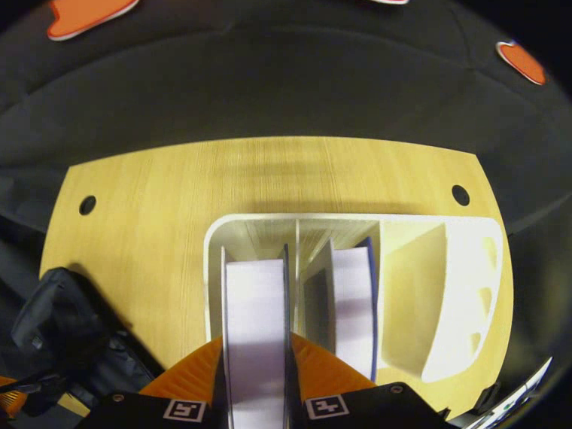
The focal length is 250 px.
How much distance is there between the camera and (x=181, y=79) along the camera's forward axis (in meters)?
0.272

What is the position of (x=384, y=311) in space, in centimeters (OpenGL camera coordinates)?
(17.2, -17.5, -34.8)

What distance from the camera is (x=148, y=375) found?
25.4cm

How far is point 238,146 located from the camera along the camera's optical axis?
0.481 metres

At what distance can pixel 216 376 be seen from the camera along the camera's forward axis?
0.272ft

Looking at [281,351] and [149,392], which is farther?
[281,351]

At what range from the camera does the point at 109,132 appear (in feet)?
1.209

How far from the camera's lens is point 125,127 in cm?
36.7

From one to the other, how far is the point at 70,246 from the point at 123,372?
361 mm

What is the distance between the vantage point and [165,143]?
18.27 inches

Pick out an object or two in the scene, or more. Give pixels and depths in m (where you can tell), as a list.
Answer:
- book [255,336]: 0.116 m
- white bookshelf [442,291]

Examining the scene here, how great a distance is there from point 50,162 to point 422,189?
0.932 meters

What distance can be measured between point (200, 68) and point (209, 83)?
3.6cm

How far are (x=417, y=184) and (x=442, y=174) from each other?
0.098 metres

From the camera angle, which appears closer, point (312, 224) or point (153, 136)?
point (312, 224)

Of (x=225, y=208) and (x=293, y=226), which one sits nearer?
(x=293, y=226)

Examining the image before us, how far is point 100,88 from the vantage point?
0.235m

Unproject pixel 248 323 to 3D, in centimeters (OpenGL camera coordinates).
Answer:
(-1.9, -6.8, -12.0)
